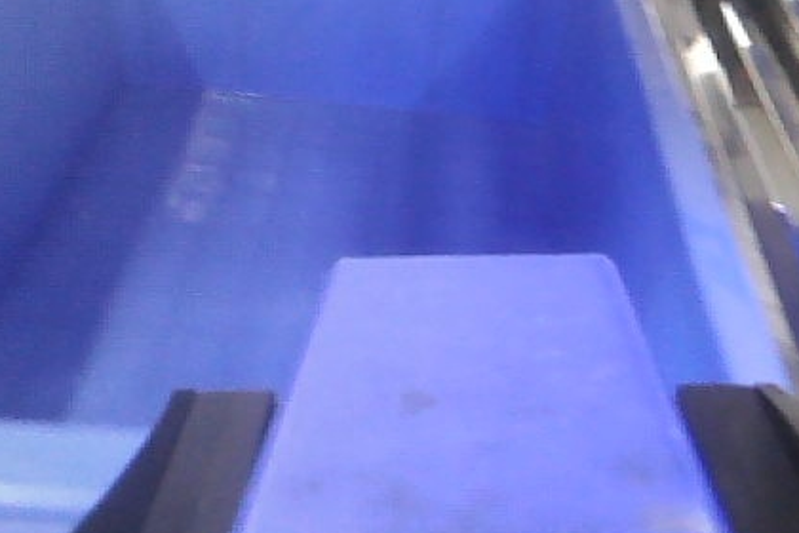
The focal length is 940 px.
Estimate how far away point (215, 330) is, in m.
0.506
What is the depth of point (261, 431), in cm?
9.7
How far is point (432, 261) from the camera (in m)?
0.120
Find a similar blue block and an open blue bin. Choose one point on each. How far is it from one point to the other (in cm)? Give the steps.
Similar blue block: pixel (476, 419), depth ≈ 8.8 cm
Open blue bin: pixel (40, 151), depth ≈ 54.8 cm
Offset across the image ≈ 25.6 cm
Depth offset = 54.8 - 8.8 = 46.0 cm
Total distance = √(offset across the image² + depth offset²) = √(25.6² + 46.0²) = 52.6 cm
